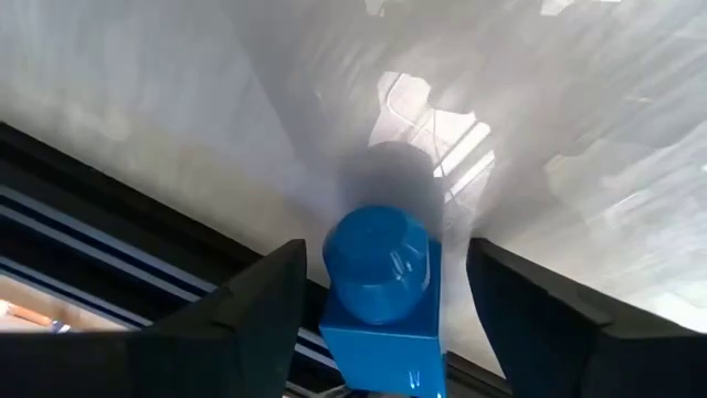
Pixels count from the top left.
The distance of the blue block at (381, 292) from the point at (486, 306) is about 3.2 centimetres.
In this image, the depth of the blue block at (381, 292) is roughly 8.2 centimetres.
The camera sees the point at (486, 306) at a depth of 9.4 centimetres.
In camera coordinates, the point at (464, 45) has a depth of 6.5 centimetres.
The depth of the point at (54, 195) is 10.5 centimetres.
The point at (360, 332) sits 8.9 centimetres from the camera.
